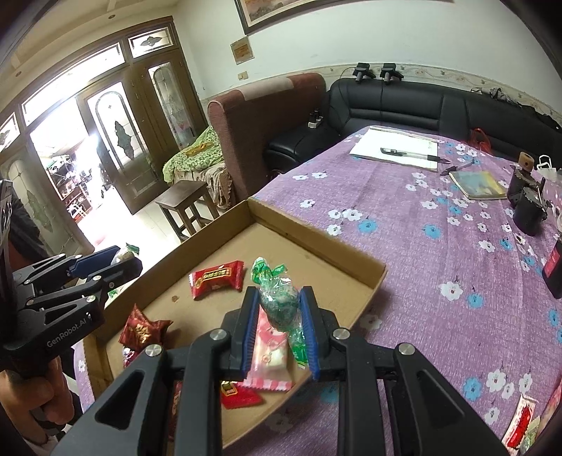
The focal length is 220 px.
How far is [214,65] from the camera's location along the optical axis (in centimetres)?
202.4

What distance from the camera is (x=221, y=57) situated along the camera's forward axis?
1863mm

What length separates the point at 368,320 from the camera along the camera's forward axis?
0.172 metres

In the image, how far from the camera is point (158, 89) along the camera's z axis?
2.089 meters

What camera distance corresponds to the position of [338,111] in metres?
1.275

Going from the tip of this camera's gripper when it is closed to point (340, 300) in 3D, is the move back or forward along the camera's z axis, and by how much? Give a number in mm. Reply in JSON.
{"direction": "forward", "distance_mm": 63}

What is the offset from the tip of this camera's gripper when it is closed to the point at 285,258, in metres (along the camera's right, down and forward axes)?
(0.005, -0.011, 0.115)

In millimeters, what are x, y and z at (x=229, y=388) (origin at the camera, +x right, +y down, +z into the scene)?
(-39, 120, 135)

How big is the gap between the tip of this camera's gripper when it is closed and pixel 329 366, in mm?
71

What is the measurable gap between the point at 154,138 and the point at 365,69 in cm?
264.4

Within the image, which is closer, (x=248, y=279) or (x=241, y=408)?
(x=241, y=408)

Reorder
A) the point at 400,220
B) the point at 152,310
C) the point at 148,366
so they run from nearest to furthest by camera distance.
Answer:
the point at 148,366, the point at 152,310, the point at 400,220

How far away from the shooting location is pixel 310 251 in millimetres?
242

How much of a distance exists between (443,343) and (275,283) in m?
0.161

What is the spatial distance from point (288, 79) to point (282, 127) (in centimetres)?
38.1

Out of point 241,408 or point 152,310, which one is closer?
point 241,408

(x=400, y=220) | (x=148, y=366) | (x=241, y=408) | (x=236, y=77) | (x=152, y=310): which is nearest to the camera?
(x=148, y=366)

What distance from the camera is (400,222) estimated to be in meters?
0.244

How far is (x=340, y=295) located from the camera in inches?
7.73

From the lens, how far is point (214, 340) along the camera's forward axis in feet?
0.222

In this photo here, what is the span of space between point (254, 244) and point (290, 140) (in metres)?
1.114

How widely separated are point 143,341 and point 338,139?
4.846 ft

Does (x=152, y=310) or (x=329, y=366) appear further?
(x=152, y=310)

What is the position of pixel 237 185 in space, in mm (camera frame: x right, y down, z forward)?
(-289, -346, 1414)

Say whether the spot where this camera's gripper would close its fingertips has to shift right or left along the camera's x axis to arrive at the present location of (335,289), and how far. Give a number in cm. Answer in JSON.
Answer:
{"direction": "right", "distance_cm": 5.4}

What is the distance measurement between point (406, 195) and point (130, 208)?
3091 mm

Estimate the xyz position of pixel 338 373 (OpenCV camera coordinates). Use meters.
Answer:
(0.019, 0.046, 0.059)
